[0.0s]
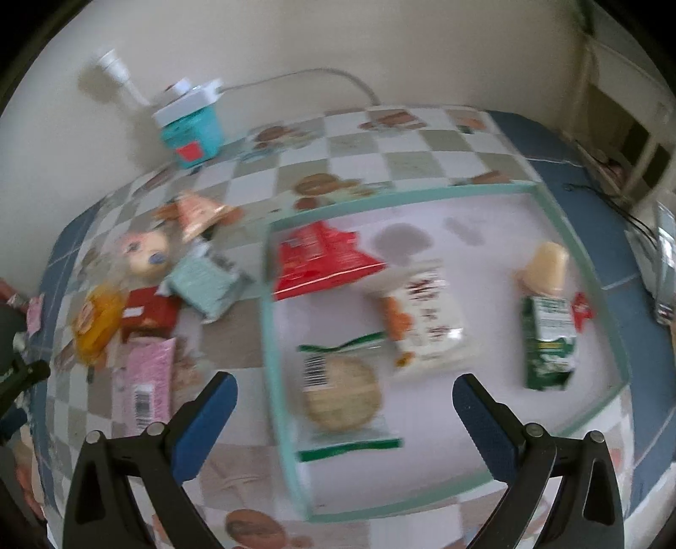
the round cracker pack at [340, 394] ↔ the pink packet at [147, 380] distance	155 mm.
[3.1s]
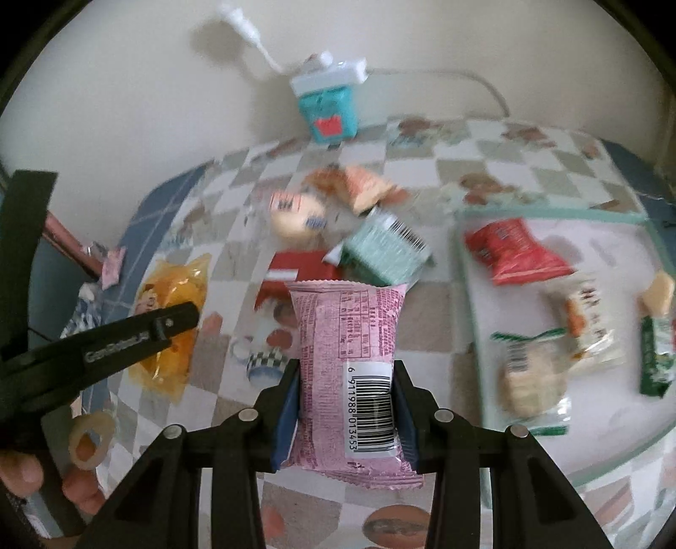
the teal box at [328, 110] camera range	311 mm.
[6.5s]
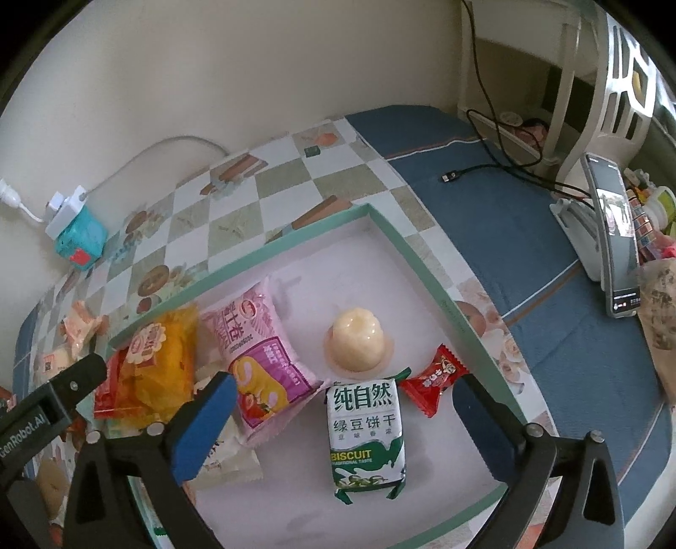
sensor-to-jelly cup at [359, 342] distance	145 mm.
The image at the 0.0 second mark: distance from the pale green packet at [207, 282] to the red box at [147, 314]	77 mm.
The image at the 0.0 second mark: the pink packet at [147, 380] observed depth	158 mm.
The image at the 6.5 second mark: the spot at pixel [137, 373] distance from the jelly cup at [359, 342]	142 mm.
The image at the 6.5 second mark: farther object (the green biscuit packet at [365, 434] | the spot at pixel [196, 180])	The spot at pixel [196, 180].
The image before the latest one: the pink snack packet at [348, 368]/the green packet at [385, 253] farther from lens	The green packet.
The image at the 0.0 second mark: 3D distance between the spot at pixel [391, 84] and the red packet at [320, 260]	382 mm.
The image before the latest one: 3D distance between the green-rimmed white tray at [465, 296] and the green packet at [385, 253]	75 mm.
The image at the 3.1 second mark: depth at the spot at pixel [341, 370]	100 mm.
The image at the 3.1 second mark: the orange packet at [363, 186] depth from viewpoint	238 mm.
